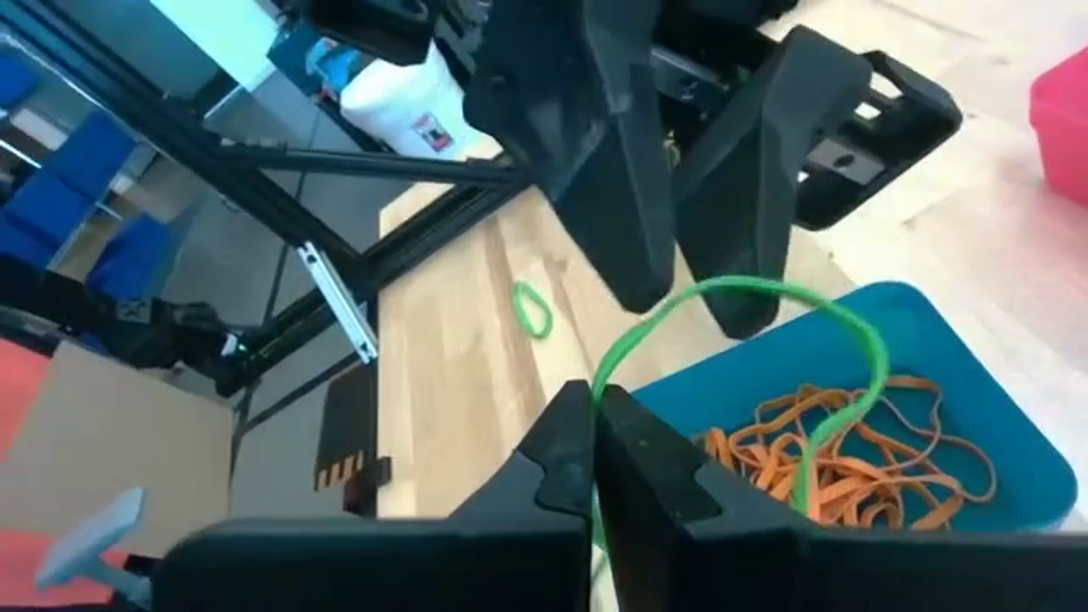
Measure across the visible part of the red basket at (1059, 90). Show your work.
Real size: about 7.1 cm
Edge pixels: (1059, 65), (1059, 192)
Size in the image = 192 - 65 = 127 px
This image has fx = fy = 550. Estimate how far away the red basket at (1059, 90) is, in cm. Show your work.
Depth = focal length * real size / size in the image = 550 * 7.1 / 127 = 30.7 cm
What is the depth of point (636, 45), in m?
0.118
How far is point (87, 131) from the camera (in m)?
3.388
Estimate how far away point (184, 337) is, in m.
0.697
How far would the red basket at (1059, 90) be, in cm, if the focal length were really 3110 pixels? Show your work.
Depth = focal length * real size / size in the image = 3110 * 7.1 / 127 = 173.9 cm
